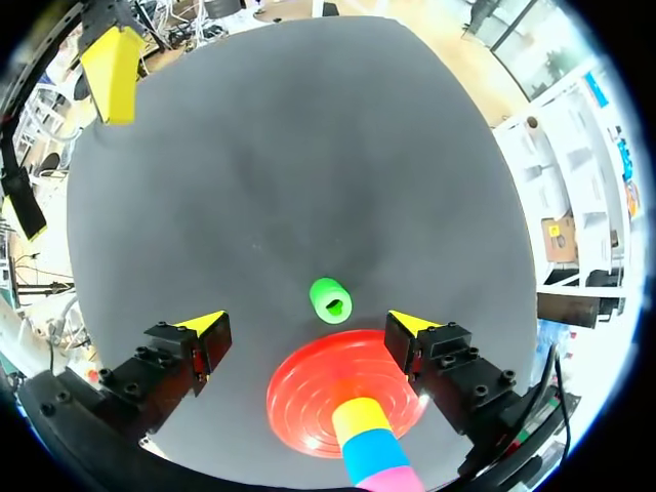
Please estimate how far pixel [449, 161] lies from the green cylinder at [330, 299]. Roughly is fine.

around 20 cm

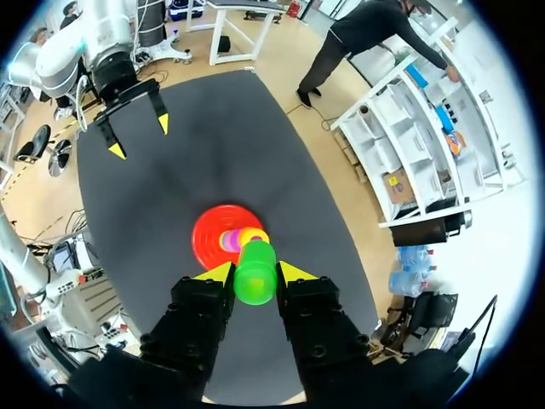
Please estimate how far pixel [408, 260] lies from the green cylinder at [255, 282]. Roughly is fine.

around 211 cm

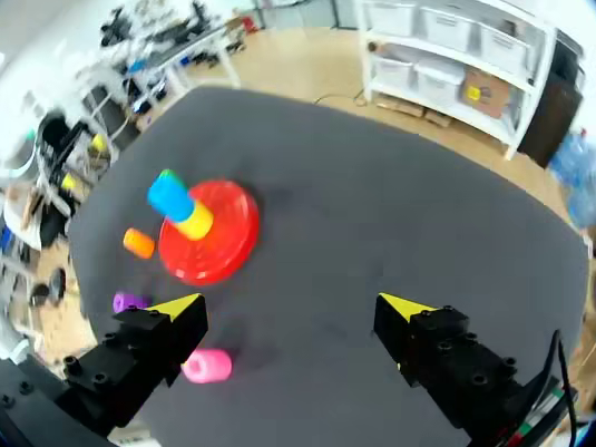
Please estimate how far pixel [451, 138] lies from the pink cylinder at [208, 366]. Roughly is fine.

around 166 cm

